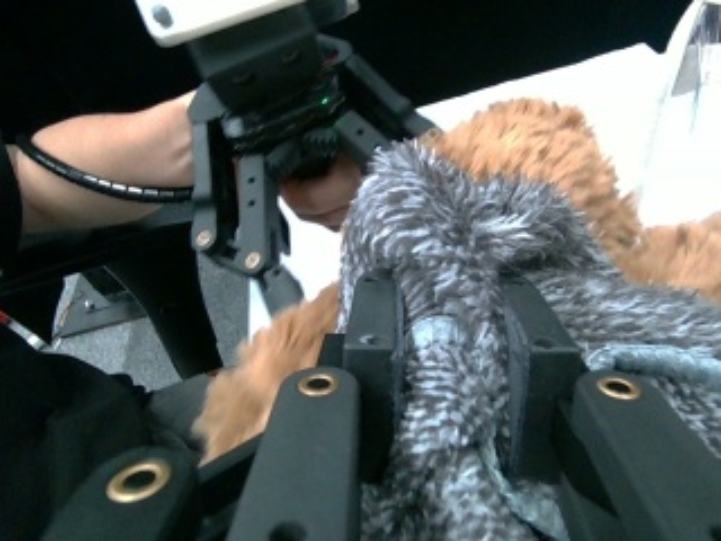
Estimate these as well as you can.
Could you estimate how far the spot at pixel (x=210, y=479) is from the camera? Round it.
The spot at pixel (x=210, y=479) sits about 3 inches away.
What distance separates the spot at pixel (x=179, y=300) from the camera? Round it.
Its depth is about 23 inches.
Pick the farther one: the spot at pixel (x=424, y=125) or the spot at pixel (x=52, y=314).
The spot at pixel (x=52, y=314), it's more distant.
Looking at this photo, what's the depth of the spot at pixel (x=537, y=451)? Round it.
It's about 3 inches away.
